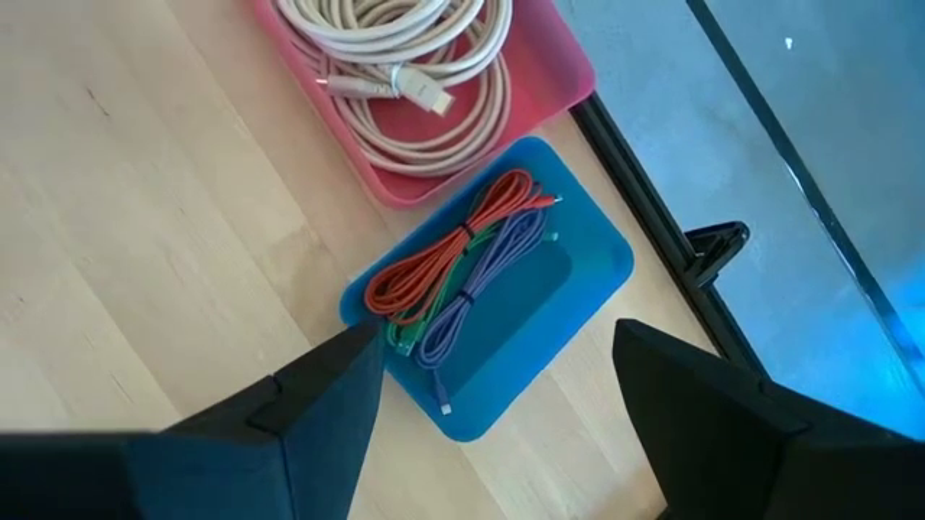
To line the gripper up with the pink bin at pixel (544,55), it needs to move 5.6 centimeters to the right.
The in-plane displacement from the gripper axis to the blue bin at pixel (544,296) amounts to 5.8 centimeters to the right and 11.2 centimeters down.
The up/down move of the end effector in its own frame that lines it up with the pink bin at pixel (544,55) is 7.7 centimeters up.
